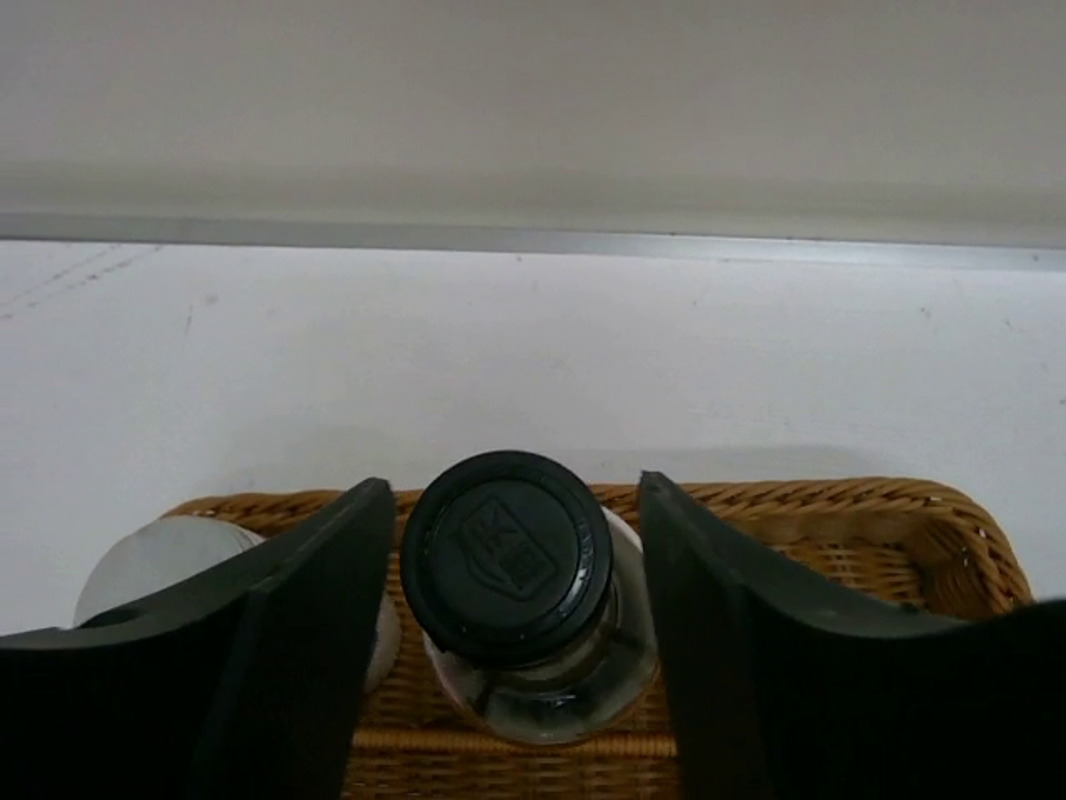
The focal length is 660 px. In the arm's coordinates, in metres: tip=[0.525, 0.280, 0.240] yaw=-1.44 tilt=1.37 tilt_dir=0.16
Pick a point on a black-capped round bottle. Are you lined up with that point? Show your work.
Black-capped round bottle: at (523, 575)
Where the gripper would land if lowered straight down: (576, 637)
Offset right in the picture ~ 0.009 m (measured in the arm's xy plane; from this camera angle, the point appears left of the landing spot)
Offset up in the picture ~ -0.030 m (measured in the arm's xy plane; from this camera angle, the point appears above the landing spot)
Picture right, in the arm's axes = (cos(yaw), sin(yaw)) = (cos(-1.44), sin(-1.44)) = (0.130, -0.991)
Picture up, in the arm's axes = (-sin(yaw), cos(yaw)) = (0.991, 0.130)
Move = offset right * picture right + offset up * picture up = 0.009 * (0.130, -0.991) + (-0.030) * (0.991, 0.130) = (-0.029, -0.013) m
Goal = tip + move = (0.525, 0.280) + (-0.029, -0.013) = (0.496, 0.267) m
Length of the move = sqrt((-0.029)**2 + (-0.013)**2) = 0.032 m
Lined up (within 0.02 m)? 0.032 >= 0.02, so no
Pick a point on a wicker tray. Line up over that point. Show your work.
Wicker tray: at (916, 542)
Where the gripper would land if lowered straight down: (576, 637)
Offset right in the picture ~ 0.163 m
Offset up in the picture ~ 0.034 m
Picture right, in the arm's axes = (cos(yaw), sin(yaw)) = (cos(-1.44), sin(-1.44)) = (0.130, -0.991)
Picture up, in the arm's axes = (-sin(yaw), cos(yaw)) = (0.991, 0.130)
Move = offset right * picture right + offset up * picture up = 0.163 * (0.130, -0.991) + 0.034 * (0.991, 0.130) = (0.055, -0.157) m
Goal = tip + move = (0.525, 0.280) + (0.055, -0.157) = (0.580, 0.123) m
Length of the move = sqrt(0.055**2 + (-0.157)**2) = 0.166 m
Already lined up (within 0.02 m)? 0.166 >= 0.02, so no
